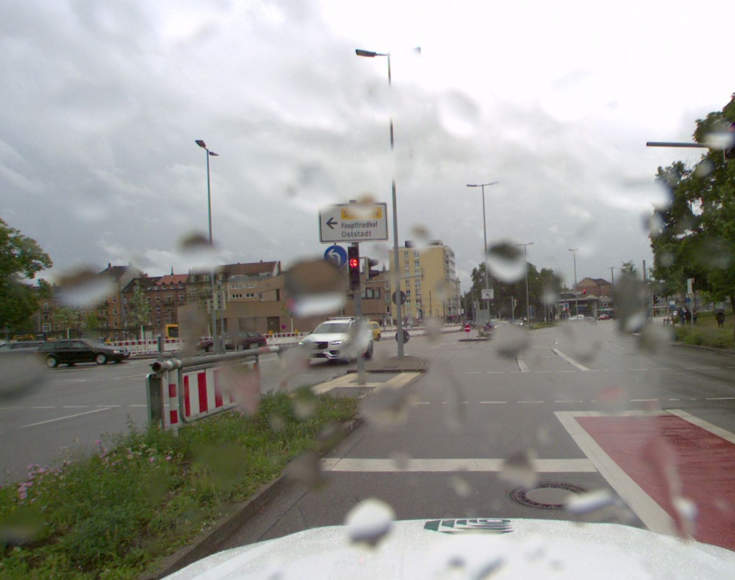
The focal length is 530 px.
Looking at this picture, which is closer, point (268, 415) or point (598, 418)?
point (598, 418)

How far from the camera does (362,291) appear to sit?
66.1 m

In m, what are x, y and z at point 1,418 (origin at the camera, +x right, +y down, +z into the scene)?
(-6.41, 2.31, 10.77)

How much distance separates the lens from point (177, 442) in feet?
21.4

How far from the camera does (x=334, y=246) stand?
1365 centimetres

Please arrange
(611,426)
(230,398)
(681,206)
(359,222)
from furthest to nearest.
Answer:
(681,206) → (359,222) → (230,398) → (611,426)

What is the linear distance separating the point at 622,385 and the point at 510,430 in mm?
5505

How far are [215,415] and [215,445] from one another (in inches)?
22.2

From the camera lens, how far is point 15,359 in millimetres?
36688

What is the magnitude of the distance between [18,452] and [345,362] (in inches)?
576

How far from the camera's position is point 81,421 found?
384 inches

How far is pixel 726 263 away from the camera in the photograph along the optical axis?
1911cm

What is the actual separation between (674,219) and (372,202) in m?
43.3

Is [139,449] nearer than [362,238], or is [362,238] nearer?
[139,449]

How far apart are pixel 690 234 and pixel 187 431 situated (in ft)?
158

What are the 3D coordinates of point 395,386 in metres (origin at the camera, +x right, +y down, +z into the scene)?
(0.75, 2.27, 12.46)

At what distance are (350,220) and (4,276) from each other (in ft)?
290

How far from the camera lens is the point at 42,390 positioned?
15403 millimetres

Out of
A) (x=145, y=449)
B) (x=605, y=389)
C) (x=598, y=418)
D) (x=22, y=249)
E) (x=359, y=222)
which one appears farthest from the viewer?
(x=22, y=249)

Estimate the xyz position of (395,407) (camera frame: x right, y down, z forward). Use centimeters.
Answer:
(57, 208, 940)

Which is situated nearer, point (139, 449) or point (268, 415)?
point (139, 449)

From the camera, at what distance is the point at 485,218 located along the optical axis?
41.2 m

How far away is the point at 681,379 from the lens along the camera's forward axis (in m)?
11.5
